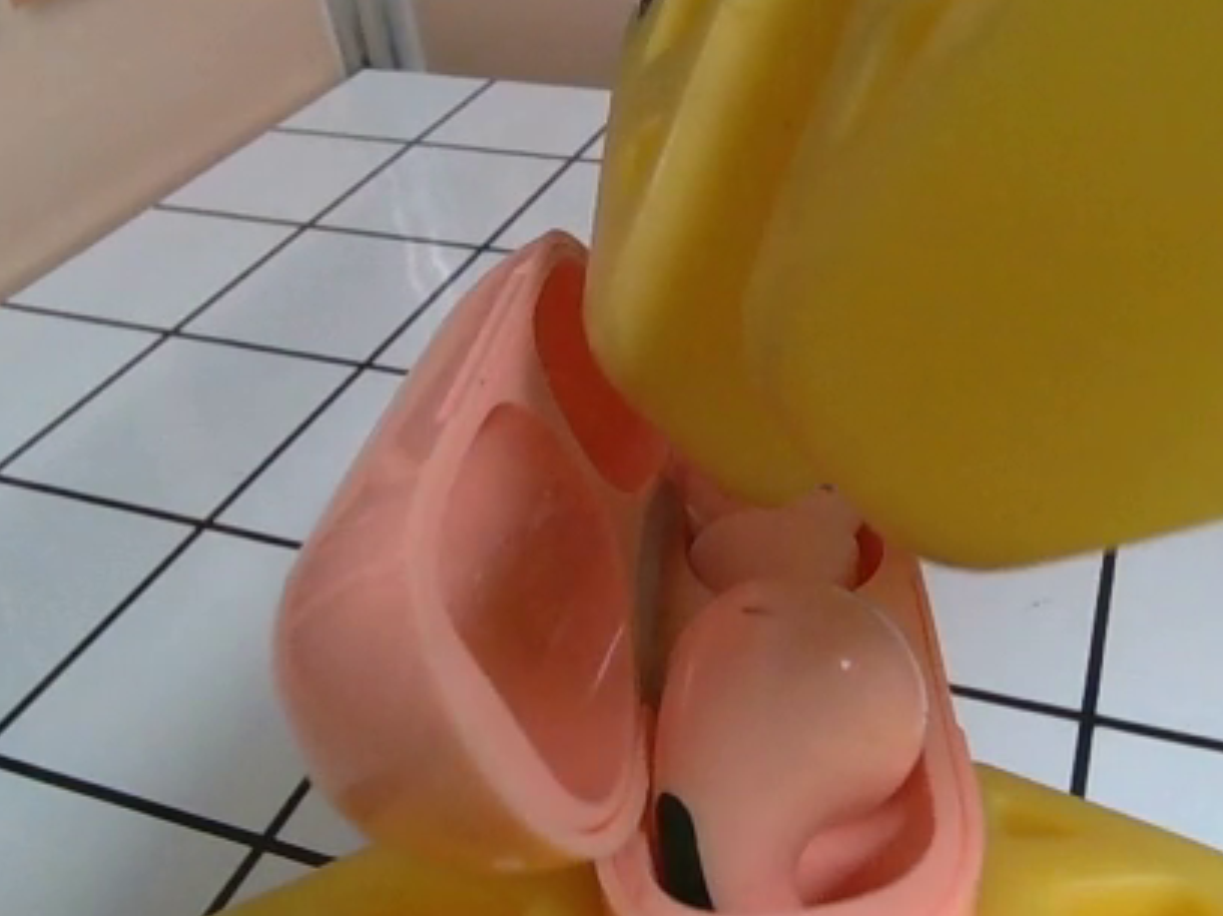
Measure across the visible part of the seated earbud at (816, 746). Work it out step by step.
Real size ≈ 1.5 cm
Edge pixels: (656, 746), (921, 746)
Size in pixels = 921 − 656 = 265 px
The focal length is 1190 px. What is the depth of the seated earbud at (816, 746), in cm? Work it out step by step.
Depth = focal length × real size / size in pixels = 1190 × 1.5 / 265 = 6.7 cm
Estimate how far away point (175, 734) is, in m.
0.340
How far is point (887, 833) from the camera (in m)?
0.065
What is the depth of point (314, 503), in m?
0.420
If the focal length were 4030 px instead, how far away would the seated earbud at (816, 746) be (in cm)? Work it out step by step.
Depth = focal length × real size / size in pixels = 4030 × 1.5 / 265 = 22.8 cm
